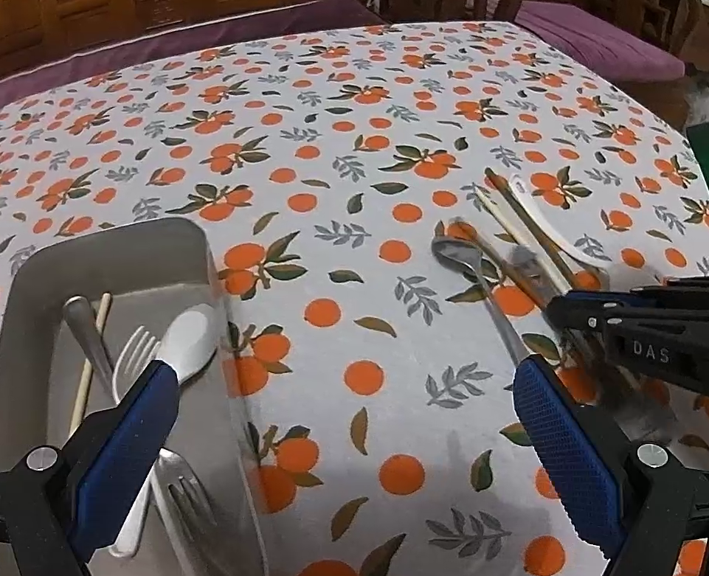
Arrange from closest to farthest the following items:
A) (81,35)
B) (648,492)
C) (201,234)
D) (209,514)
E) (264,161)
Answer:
(648,492) < (209,514) < (201,234) < (264,161) < (81,35)

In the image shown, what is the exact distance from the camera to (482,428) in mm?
218

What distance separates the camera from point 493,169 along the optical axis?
14.11 inches

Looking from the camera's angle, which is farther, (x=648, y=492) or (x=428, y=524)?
(x=428, y=524)

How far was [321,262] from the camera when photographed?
29.2cm

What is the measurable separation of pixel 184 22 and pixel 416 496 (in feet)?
4.095

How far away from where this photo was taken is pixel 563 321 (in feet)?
0.799

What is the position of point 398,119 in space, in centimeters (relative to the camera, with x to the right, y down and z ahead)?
(4.3, -16.1, 41.4)

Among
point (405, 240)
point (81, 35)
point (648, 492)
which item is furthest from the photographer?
point (81, 35)

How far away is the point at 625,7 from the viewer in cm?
103.9

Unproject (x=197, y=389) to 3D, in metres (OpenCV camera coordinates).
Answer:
(-0.083, 0.055, 0.229)

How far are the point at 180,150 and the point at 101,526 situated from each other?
377mm

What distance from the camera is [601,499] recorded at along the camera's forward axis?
0.069 metres

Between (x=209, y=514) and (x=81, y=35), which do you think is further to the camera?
(x=81, y=35)

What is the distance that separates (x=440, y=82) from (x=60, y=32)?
1.105m

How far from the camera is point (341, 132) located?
39.8cm

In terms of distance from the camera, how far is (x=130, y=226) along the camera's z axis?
236 millimetres

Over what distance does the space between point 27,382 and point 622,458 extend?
0.261 metres

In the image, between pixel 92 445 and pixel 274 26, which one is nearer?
pixel 92 445

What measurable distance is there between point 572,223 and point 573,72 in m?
0.349

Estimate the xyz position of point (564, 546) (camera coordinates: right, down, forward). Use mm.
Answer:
(98, 125, 173)

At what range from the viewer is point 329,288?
0.913ft

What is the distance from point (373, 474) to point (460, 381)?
0.069 metres
